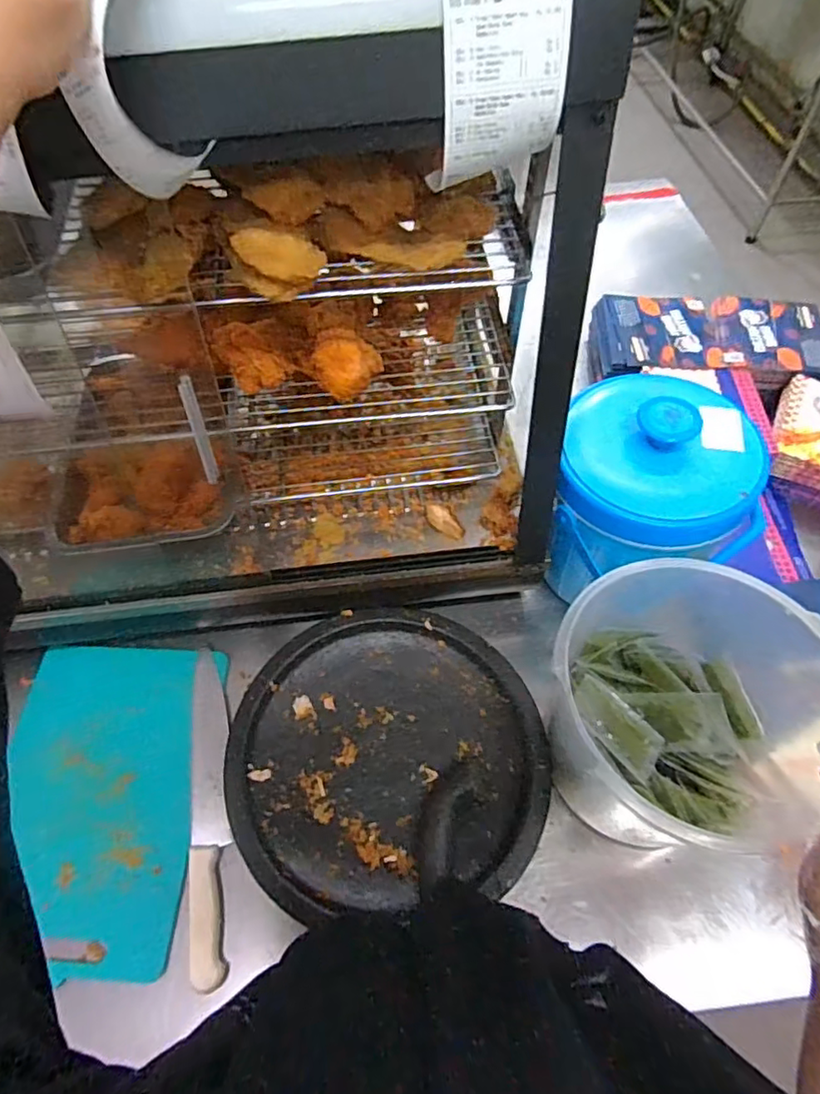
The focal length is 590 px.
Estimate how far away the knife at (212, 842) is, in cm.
68.2
